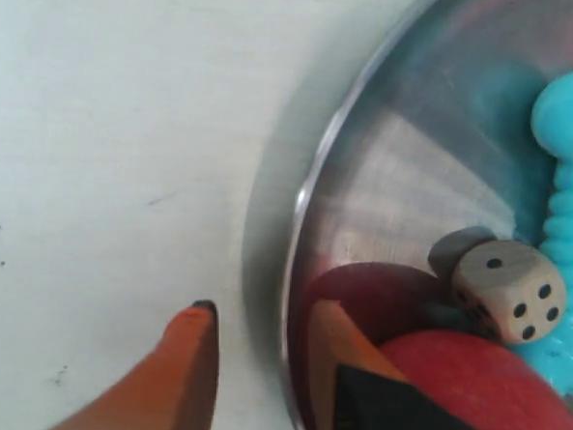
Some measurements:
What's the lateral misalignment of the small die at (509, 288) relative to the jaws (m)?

0.075m right

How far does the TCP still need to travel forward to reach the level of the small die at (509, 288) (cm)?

2.9cm

